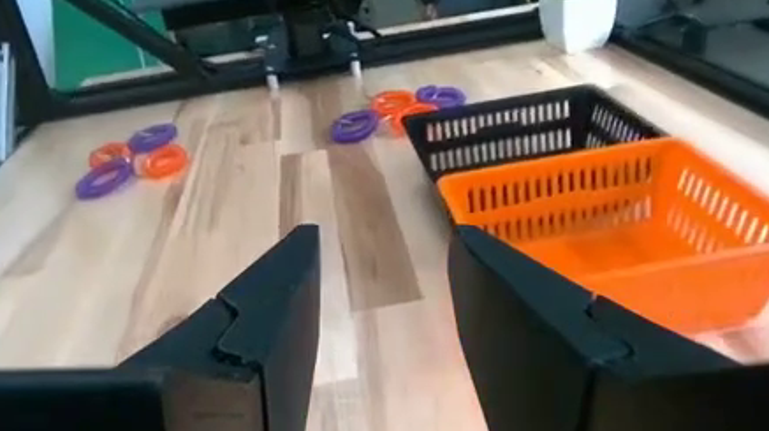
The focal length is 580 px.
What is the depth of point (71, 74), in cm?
116.7
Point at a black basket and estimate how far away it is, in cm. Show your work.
Pixel: (553, 122)
Edges: (417, 149), (626, 108)
Apparent size = √((626 − 417)² + (149 − 108)²) = 213 px
Actual size ≈ 15.1 cm
Depth = focal length × actual size / apparent size = 580 × 15.1 / 213 = 41.1 cm
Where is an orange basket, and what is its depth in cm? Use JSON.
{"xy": [632, 215], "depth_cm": 35.8}
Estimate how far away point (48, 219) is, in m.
0.49
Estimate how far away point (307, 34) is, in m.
0.72
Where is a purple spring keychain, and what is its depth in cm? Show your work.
Pixel: (354, 127)
Edges: (332, 131), (377, 122)
Apparent size = √((377 − 332)² + (131 − 122)²) = 46 px
Actual size ≈ 4.5 cm
Depth = focal length × actual size / apparent size = 580 × 4.5 / 46 = 56.7 cm
